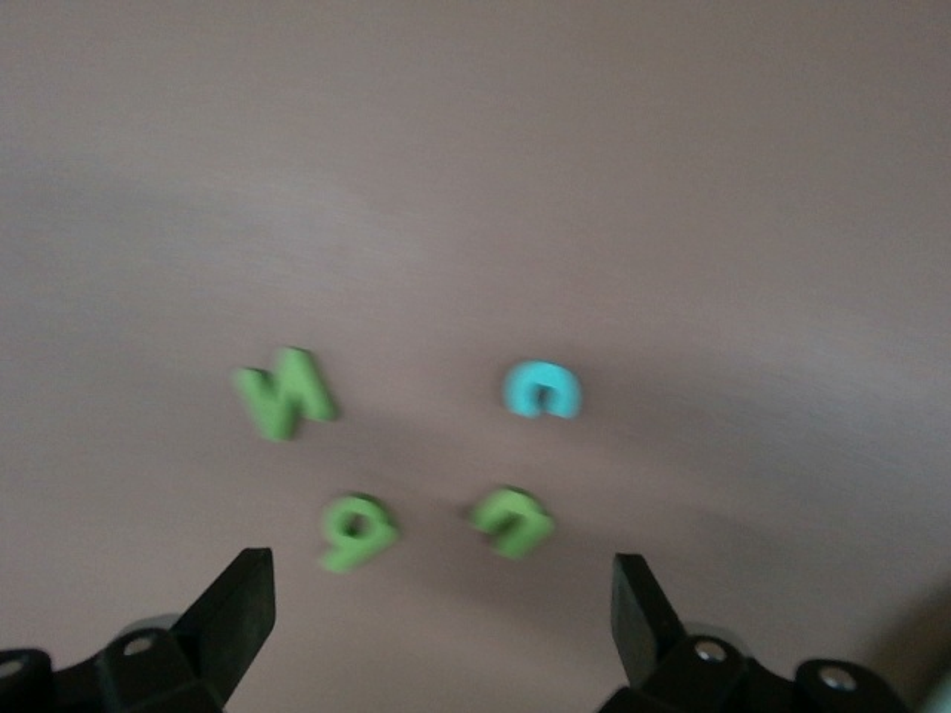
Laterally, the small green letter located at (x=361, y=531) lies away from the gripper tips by 4.0 centimeters to the left.
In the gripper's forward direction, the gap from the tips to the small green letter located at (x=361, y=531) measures 7.8 centimeters.
